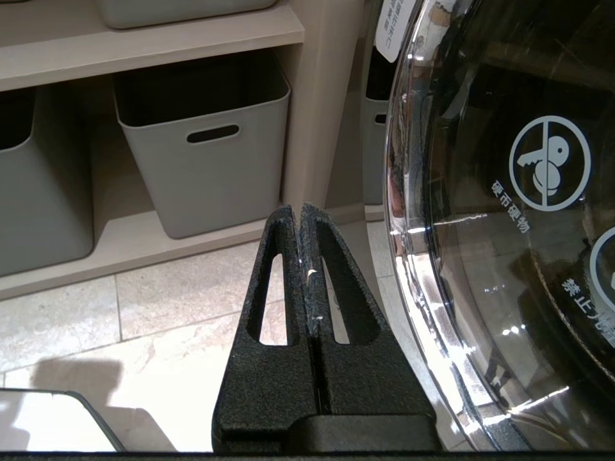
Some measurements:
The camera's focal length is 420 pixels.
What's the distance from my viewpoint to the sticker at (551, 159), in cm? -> It's 22.3 cm away.
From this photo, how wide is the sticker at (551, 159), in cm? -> 4.3 cm wide.
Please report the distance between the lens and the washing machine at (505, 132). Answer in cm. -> 24.7 cm from the camera.
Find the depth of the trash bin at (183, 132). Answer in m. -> Somewhere near 0.584 m.
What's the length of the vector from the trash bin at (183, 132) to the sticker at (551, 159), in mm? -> Just about 461 mm.
